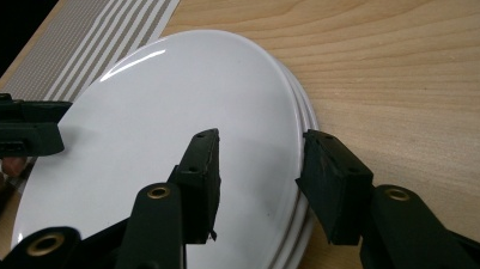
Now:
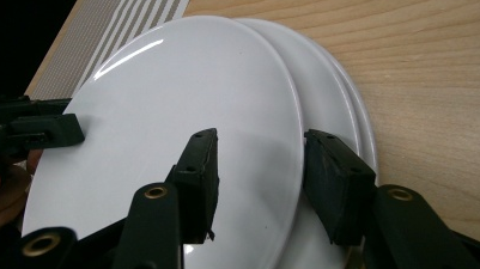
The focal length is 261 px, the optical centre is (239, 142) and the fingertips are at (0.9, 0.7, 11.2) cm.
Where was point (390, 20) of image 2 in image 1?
[341, 49]
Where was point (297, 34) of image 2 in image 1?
[267, 53]
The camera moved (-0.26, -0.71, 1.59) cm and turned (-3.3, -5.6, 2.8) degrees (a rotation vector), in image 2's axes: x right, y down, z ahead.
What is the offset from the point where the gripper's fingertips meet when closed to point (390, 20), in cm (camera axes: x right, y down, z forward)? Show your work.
Same point in image 1: (341, 49)
Lens distortion: small
Corrected for the turn = (341, 49) rotated by (3.3, 5.6, -2.8) degrees = (369, 21)
Shift in x = 369 - 390 = -21 px
Pixels from centre = 369 - 239 = 130 px
Depth = (focal length * move right - pixels from centre * move ahead) / shift = (261 * (-0.26) - 130 * 1.59) / (-21) = (-67.86 - 206.7) / (-21) = -274.56 / (-21) = 13.1 cm
Right of the camera = (x - centre x) * depth / focal length = (390 - 239) * 13.1 / 261 = 7.6 cm
Down from the camera = (y - centre y) * depth / focal length = (20 - 142) * 13.1 / 261 = -6.1 cm
From the fingertips = (right, down, depth) - fingertips = (7.6, -6.1, 13.1) - (0.9, 0.7, 11.2) = (6.7, -6.8, 1.9) cm
If I closed now, would that point be between the fingertips? no
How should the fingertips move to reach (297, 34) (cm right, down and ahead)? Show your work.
Same point in image 1: (267, 53)
Lens distortion: small
Corrected for the turn = (267, 53) rotated by (3.3, 5.6, -2.8) degrees = (289, 32)
Shift in x = 289 - 297 = -8 px, too small to triangulate
Estimated depth ≈ 11.5 cm
Right of the camera = (x - centre x) * depth / focal length = (297 - 239) * 11.5 / 261 = 2.6 cm
Down from the camera = (y - centre y) * depth / focal length = (34 - 142) * 11.5 / 261 = -4.8 cm
From the fingertips = (right, down, depth) - fingertips = (2.6, -4.8, 11.5) - (0.9, 0.7, 11.2) = (1.7, -5.5, 0.3) cm
If I closed now, would that point be between the fingertips? no
